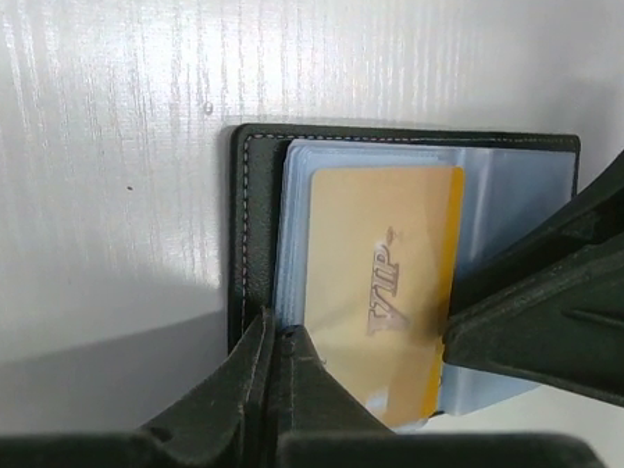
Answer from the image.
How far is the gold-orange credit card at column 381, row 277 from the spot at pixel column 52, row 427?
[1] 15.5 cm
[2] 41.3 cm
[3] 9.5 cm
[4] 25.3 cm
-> 3
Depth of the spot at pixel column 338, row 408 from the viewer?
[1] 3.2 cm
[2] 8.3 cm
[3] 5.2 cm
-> 2
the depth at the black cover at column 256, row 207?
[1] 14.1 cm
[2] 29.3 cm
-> 1
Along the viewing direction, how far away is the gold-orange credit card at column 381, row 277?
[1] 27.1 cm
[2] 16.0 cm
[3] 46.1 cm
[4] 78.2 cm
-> 2
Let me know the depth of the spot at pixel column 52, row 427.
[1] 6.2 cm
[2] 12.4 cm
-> 2
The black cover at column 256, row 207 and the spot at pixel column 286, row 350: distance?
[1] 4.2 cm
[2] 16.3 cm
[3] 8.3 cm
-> 1
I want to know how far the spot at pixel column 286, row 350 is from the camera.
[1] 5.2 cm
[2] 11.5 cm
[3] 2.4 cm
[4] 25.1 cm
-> 2
